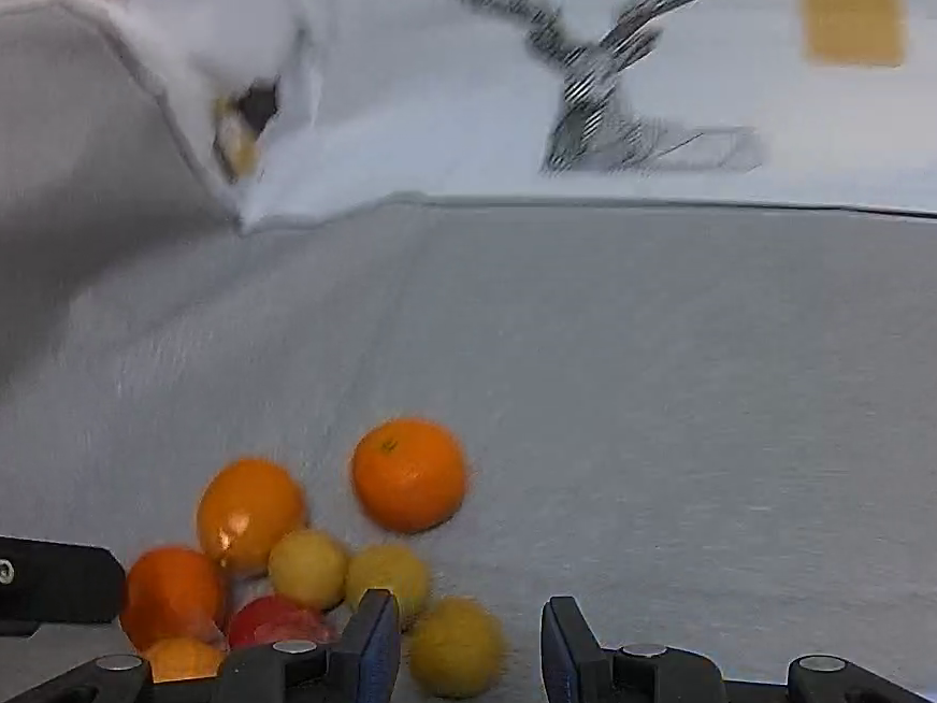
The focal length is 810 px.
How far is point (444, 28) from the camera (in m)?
0.45
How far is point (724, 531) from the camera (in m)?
0.24
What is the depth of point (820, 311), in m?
0.30
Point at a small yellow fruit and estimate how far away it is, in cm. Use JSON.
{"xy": [386, 564], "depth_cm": 24.1}
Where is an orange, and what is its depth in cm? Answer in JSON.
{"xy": [255, 501], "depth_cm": 25.7}
